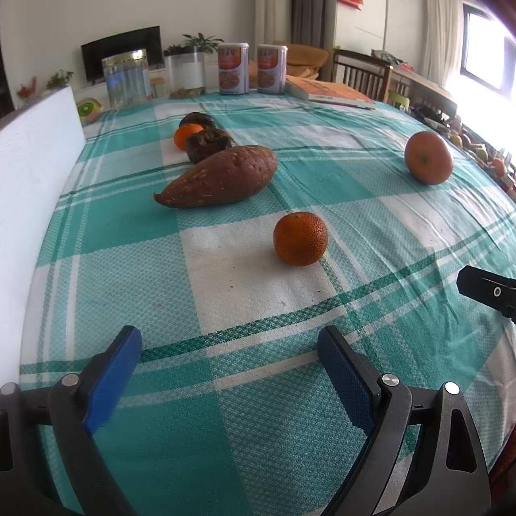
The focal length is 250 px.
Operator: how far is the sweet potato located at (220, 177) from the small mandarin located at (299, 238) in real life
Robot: About 6.9 centimetres
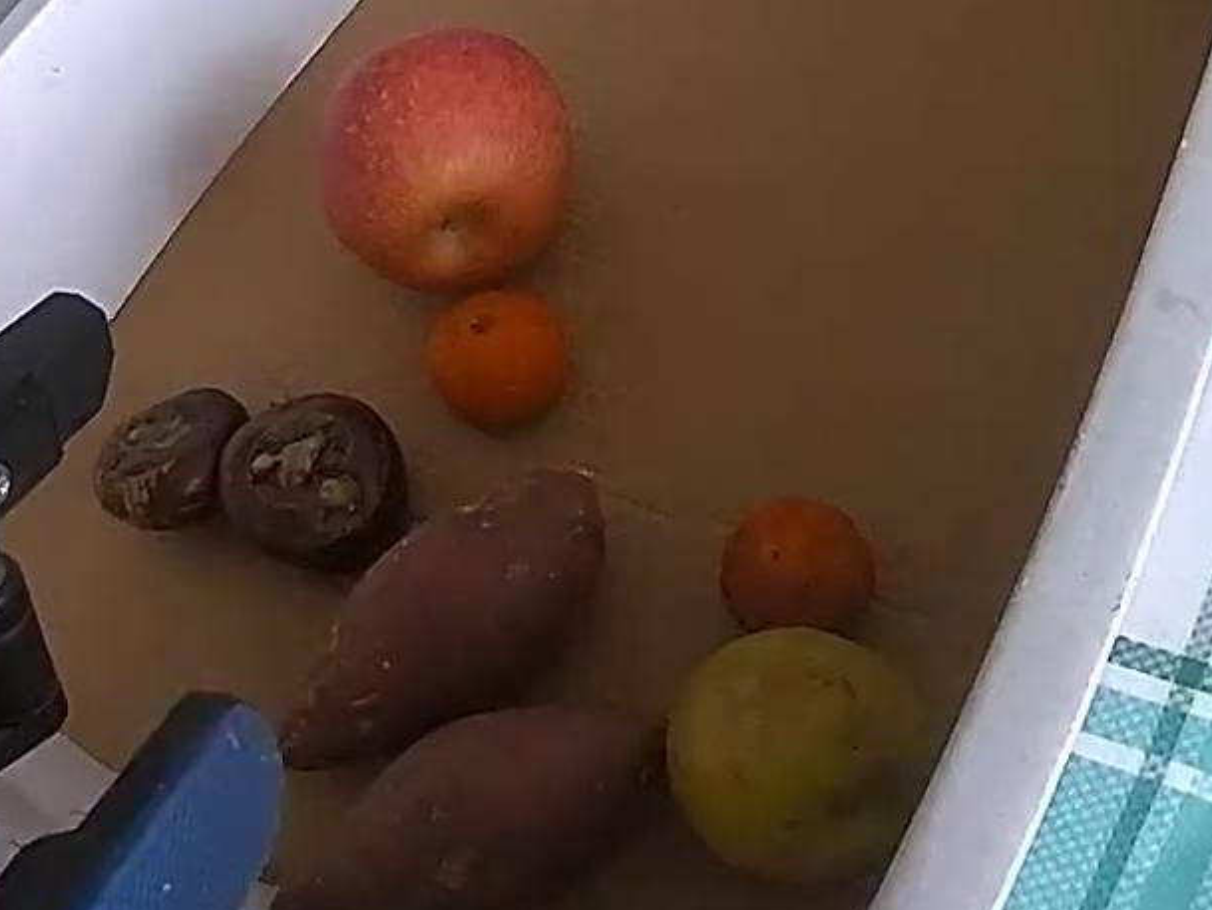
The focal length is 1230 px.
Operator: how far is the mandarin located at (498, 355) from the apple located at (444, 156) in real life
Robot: About 4.9 centimetres
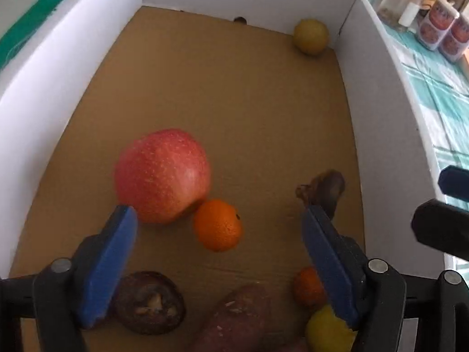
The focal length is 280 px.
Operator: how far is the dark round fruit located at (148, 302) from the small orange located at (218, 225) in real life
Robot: About 6.6 centimetres
